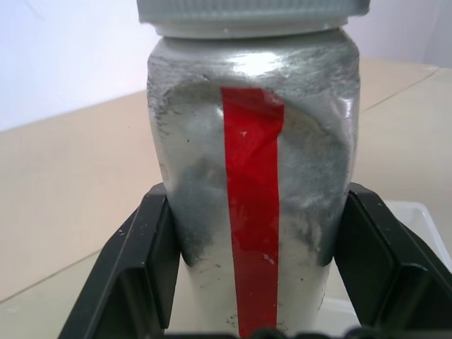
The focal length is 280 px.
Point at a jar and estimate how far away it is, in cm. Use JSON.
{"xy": [251, 177], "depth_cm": 6.1}
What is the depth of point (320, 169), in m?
0.062
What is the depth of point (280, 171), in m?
0.060
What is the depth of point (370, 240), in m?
0.067
